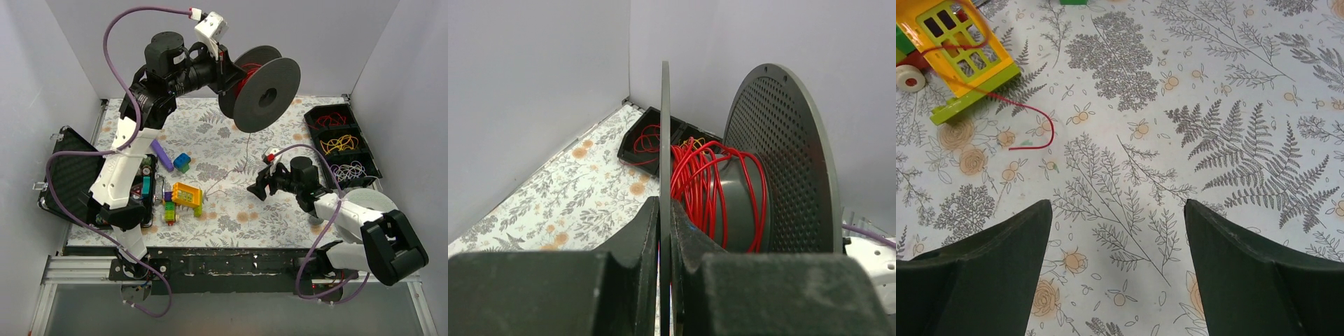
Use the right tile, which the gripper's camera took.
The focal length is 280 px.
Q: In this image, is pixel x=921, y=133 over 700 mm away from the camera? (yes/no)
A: no
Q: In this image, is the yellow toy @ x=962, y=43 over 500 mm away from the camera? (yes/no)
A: no
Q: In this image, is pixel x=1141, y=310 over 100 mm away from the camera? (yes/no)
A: yes
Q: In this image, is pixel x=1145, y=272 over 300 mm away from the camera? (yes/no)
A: no
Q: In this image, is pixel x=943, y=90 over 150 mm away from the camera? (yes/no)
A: yes
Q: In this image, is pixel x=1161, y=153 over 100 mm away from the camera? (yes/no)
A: yes
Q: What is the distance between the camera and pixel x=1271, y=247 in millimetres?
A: 84
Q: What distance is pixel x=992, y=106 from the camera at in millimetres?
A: 289
